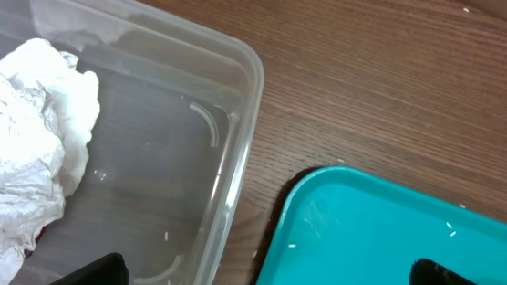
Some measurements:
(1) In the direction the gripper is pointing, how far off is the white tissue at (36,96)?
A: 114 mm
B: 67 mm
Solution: A
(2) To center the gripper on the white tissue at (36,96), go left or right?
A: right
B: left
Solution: B
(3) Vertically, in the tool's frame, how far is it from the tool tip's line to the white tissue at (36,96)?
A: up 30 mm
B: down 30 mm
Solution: A
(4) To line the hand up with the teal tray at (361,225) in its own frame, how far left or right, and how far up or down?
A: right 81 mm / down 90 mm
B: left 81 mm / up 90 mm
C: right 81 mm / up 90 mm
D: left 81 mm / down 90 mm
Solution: A
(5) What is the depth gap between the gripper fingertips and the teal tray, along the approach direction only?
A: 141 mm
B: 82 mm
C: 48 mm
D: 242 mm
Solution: A
